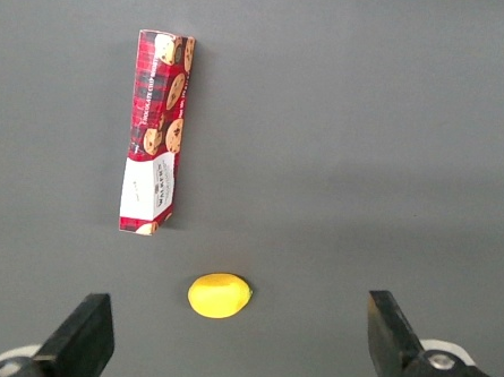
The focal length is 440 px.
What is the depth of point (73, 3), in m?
0.526
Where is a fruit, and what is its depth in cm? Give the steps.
Location: (219, 296)
Endpoints: (187, 296), (252, 296)
Span in pixels = 252 - 187 = 65 px
Actual span ≈ 8.5 cm
Depth = focal length × actual span / span in pixels = 440 × 8.5 / 65 = 57.5 cm
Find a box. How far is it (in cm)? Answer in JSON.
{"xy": [156, 147], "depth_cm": 50.1}
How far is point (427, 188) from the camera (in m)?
0.585
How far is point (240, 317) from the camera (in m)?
0.618
